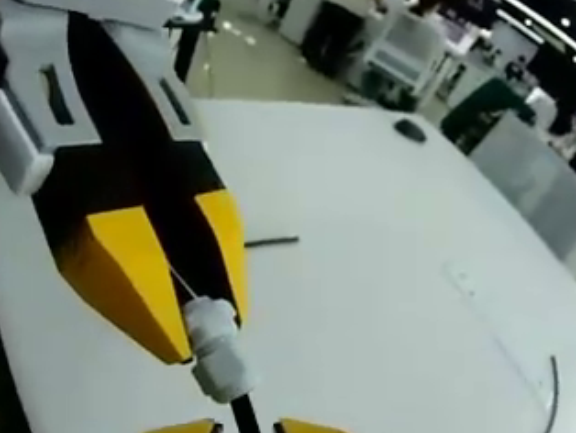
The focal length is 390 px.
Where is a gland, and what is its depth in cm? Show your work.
Pixel: (221, 351)
Edge pixels: (202, 298), (231, 400)
Apparent size = sqrt((231 - 202)**2 + (400 - 298)**2) = 106 px
Actual size ~ 3.2 cm
Depth = focal length * actual size / apparent size = 390 * 3.2 / 106 = 11.8 cm
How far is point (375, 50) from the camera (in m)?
2.560
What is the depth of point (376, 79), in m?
3.004
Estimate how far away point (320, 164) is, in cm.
62.9
